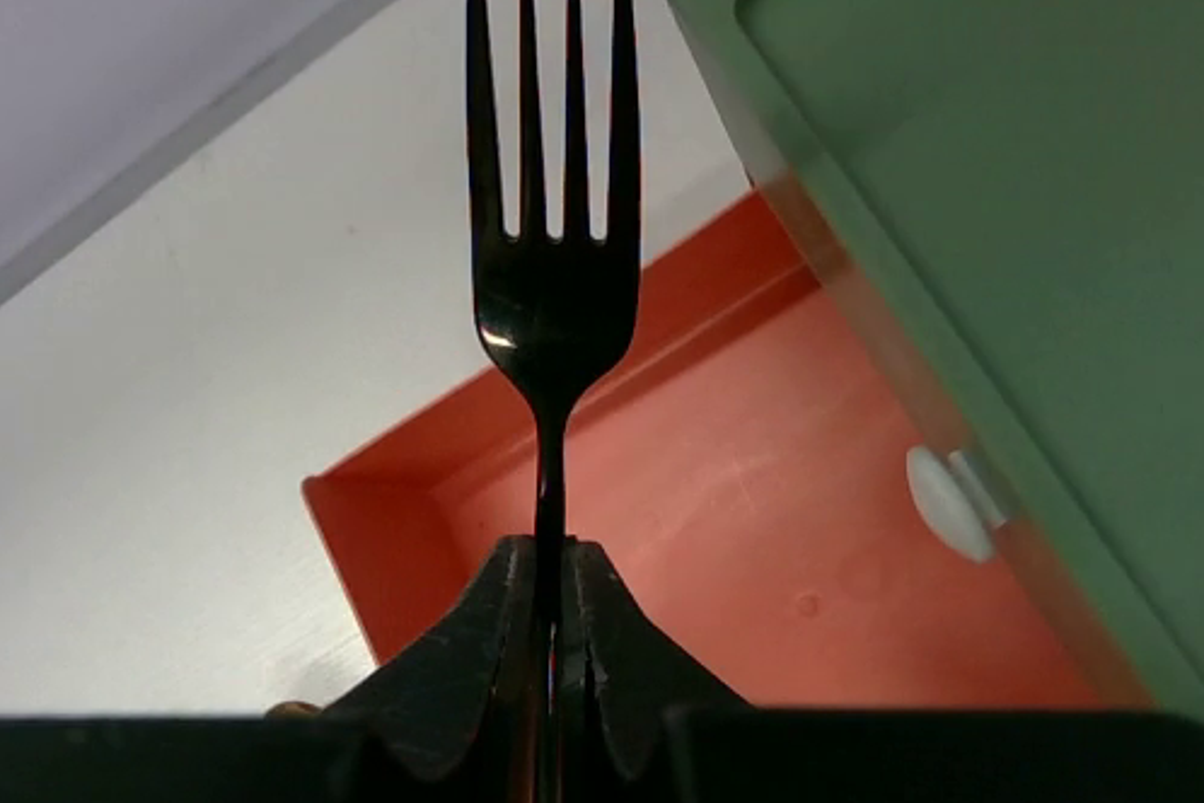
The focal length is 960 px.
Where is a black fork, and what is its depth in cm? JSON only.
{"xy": [552, 293], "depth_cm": 14.5}
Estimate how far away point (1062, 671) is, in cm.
24.0
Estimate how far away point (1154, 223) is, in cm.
12.4
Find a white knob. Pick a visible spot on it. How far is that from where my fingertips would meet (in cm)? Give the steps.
Where the fingertips would meet: pixel (547, 562), depth ~ 14.9 cm
White knob: pixel (946, 506), depth ~ 14.9 cm
Ahead = object depth - fingertip depth = 14.9 - 14.9 = 0.0 cm
Right of the fingertips ~ 6.2 cm
Down from the fingertips ~ -0.9 cm
Total distance = sqrt(ahead**2 + right**2 + down**2) = sqrt(0.0**2 + 6.2**2 + (-0.9)**2) = 6.3 cm
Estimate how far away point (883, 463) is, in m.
0.265
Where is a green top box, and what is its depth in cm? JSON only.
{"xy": [1035, 71], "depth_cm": 13.3}
